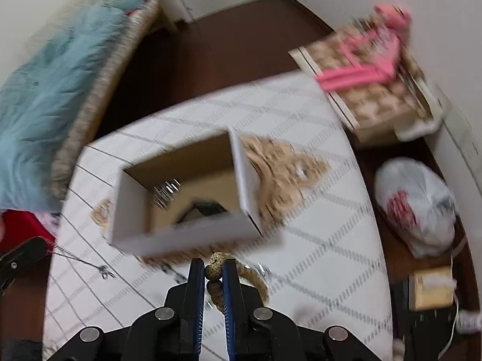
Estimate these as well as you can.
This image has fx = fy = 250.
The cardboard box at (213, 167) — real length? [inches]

around 8 inches

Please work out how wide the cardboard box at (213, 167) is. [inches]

around 5 inches

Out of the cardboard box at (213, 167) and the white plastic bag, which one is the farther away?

the white plastic bag

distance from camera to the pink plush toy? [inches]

around 17 inches

